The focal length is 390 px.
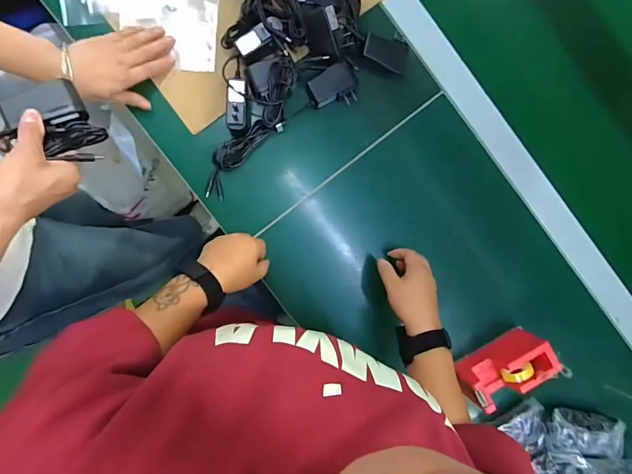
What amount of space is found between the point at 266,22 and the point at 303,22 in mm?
56

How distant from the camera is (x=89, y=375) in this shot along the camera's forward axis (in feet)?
0.813

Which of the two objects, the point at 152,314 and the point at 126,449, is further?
the point at 152,314

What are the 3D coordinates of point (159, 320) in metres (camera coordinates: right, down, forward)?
(-0.164, 0.088, 0.413)

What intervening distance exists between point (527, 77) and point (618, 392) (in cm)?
81.0

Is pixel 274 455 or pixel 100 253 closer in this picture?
pixel 274 455

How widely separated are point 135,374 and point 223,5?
545 millimetres

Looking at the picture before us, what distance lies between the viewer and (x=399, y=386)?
1.092ft

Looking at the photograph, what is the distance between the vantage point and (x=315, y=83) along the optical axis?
57.3 centimetres

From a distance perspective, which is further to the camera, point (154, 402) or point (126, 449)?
point (154, 402)

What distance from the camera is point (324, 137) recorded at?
0.629 metres

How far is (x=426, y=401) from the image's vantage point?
0.330m

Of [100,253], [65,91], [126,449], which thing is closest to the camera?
[126,449]

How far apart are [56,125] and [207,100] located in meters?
0.240

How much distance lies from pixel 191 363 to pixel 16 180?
0.238 meters

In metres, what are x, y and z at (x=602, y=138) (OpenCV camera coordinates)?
(0.642, -0.220, 0.887)

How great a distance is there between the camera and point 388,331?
0.617 metres

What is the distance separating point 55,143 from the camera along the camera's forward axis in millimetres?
391

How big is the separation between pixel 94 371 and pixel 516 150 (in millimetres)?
627

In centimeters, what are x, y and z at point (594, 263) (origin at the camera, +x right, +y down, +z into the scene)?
(43.7, 4.2, 62.2)

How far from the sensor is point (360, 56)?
1.923 feet

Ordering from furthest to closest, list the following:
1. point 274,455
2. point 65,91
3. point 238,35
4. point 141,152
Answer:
point 141,152 → point 238,35 → point 65,91 → point 274,455

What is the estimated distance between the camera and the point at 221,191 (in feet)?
1.946
